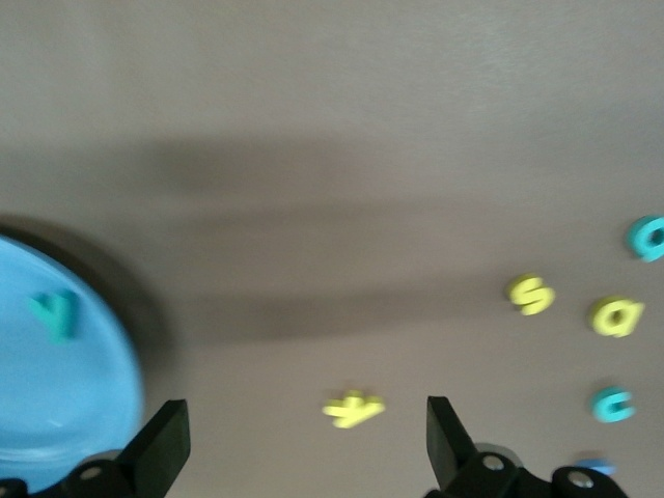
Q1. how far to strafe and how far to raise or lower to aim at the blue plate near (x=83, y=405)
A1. 6.4 inches left, then 2.0 inches down.

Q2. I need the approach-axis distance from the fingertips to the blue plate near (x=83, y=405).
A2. 4.1 inches.

